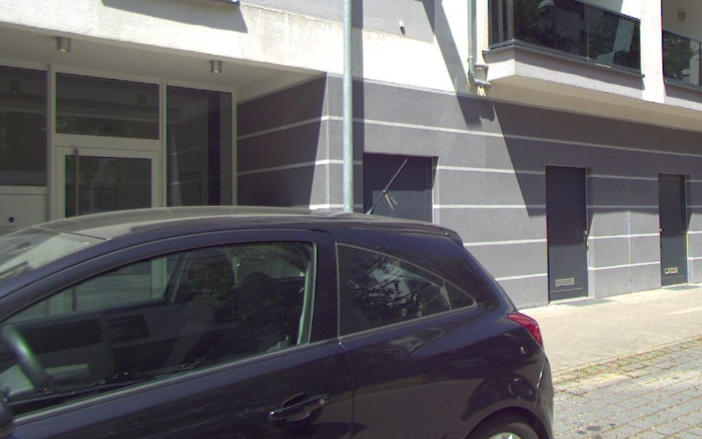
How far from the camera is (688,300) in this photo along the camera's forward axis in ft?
33.3

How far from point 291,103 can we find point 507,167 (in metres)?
3.29

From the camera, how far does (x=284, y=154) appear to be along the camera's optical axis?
8971mm

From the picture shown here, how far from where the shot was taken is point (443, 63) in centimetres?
903

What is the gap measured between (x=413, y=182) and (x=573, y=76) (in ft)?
10.1

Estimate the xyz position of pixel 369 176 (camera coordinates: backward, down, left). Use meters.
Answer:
(-8.50, -0.53, -0.24)

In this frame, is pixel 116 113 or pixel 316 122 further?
pixel 116 113

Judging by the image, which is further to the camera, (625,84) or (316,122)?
(625,84)

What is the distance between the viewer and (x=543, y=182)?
398 inches

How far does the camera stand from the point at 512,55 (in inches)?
355

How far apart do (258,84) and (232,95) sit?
23.2 inches

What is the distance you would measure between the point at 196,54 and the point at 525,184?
5.10m

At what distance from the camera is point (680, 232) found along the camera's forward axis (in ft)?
41.3

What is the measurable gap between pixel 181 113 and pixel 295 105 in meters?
4.30

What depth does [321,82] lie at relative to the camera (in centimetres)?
816

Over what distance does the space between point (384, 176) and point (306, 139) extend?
1.08m

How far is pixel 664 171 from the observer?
12.2 metres

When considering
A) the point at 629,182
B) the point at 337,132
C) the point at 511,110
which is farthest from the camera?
the point at 629,182

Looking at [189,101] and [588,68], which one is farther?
[189,101]

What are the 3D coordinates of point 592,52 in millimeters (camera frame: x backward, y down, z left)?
(-10037, -2510, -3759)

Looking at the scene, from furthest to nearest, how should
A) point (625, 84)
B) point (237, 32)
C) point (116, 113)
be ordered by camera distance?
point (116, 113) > point (625, 84) > point (237, 32)

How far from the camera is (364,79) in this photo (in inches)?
327

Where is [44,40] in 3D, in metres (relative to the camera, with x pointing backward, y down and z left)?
(-7.78, -1.90, 3.32)
